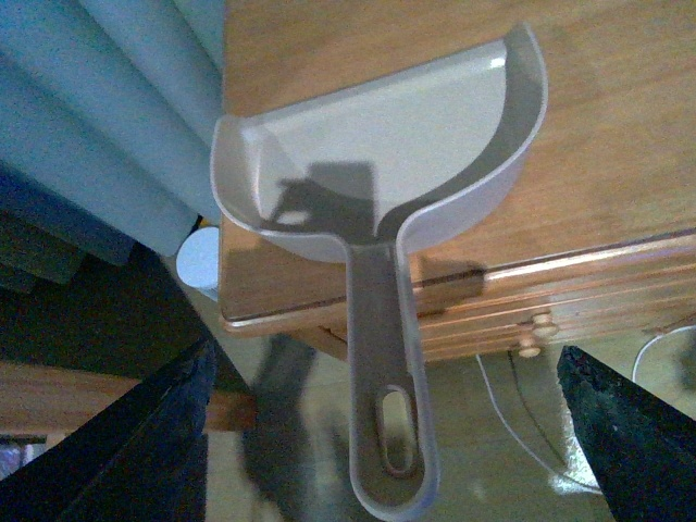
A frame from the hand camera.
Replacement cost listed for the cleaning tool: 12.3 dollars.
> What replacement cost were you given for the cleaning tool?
The listed replacement cost is 12.3 dollars.
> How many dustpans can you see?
Just one.
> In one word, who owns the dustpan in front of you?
Unknown
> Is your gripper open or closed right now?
It's open.
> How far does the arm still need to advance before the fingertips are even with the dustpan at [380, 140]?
9.6 inches.
